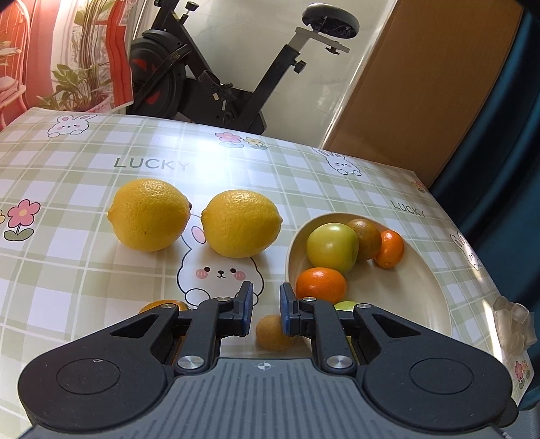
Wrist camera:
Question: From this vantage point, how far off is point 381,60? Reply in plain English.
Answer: The depth is 0.429 m.

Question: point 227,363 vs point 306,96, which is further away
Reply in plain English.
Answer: The farther one is point 306,96.

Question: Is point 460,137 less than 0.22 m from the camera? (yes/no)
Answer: No

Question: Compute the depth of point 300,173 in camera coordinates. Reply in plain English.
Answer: I'd say 0.343 m.

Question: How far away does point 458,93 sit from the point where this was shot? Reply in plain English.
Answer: The depth is 0.397 m.

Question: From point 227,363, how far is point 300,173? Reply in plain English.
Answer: That's roughly 0.310 m.

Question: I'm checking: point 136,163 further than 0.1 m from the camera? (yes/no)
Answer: Yes

